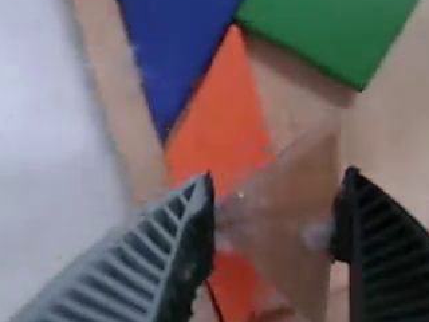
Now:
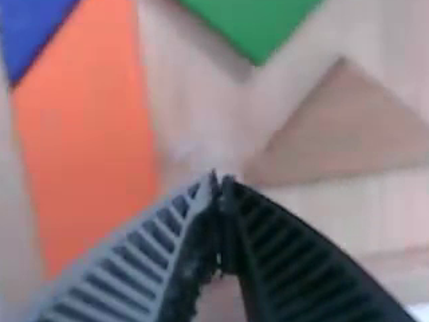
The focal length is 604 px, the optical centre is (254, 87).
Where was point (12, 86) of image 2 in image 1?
[163, 140]
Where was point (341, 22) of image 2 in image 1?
[420, 43]
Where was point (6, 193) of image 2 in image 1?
hidden
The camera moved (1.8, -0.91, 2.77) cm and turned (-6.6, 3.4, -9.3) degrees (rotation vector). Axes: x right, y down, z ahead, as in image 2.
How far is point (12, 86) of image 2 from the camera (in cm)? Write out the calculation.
In image 1: (163, 140)
Lens distortion: small
With the camera's turn undone = (163, 140) rotated by (6.6, -3.4, 9.3) degrees = (125, 52)
Shift in x = 125 - 12 = 113 px
Pixels from centre = 125 - 254 = -129 px
Depth = (focal length * move right - pixels from centre * move ahead) / shift = (604 * 1.8 - (-129) * 2.77) / 113 = (1087.2 - (-357.33)) / 113 = 1444.53 / 113 = 12.8 cm
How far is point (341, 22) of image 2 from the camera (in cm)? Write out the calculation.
In image 1: (420, 43)
Lens distortion: small
With the camera's turn undone = (420, 43) rotated by (6.6, -3.4, 9.3) degrees = (394, -2)
Shift in x = 394 - 341 = 53 px
Pixels from centre = 394 - 254 = 140 px
Depth = (focal length * move right - pixels from centre * move ahead) / shift = (604 * 1.8 - 140 * 2.77) / 53 = (1087.2 - 387.8) / 53 = 699.4 / 53 = 13.2 cm
